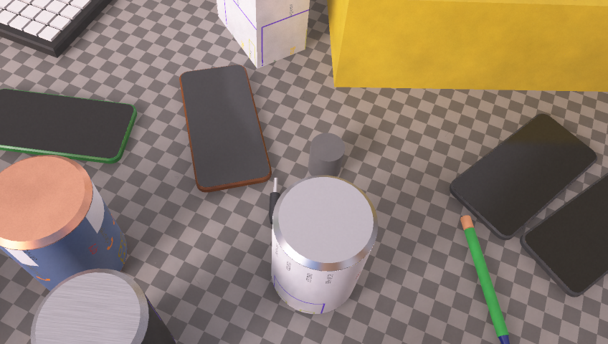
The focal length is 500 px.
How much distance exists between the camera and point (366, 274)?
0.44 metres

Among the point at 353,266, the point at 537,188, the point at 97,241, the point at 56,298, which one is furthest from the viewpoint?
the point at 537,188

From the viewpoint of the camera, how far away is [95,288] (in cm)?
29.9

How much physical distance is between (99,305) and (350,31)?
1.089 feet

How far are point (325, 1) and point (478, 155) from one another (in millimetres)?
272

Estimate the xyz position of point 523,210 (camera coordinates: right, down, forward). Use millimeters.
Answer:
(209, 37, 478)

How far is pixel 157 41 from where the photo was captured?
57.3 centimetres

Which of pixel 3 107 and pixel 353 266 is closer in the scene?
pixel 353 266

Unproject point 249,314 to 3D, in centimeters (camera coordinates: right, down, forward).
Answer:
(-4.5, 11.9, 41.8)

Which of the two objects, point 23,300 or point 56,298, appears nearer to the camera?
point 56,298

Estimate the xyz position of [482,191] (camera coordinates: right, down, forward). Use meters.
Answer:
(0.173, 0.019, 0.486)

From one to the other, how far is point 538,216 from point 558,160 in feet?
0.23

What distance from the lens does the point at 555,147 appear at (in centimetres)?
51.9

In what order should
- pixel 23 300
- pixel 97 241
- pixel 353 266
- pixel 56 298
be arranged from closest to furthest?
pixel 56 298 → pixel 353 266 → pixel 97 241 → pixel 23 300

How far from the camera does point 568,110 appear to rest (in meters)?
0.56

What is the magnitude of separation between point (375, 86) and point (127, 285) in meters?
0.35

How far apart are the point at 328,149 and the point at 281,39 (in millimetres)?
153

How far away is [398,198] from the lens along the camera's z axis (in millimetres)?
485

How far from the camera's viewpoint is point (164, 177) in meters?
0.48

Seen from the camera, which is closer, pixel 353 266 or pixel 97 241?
pixel 353 266

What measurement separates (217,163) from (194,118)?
6.0 centimetres

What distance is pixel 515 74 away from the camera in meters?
0.55

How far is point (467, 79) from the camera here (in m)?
0.55
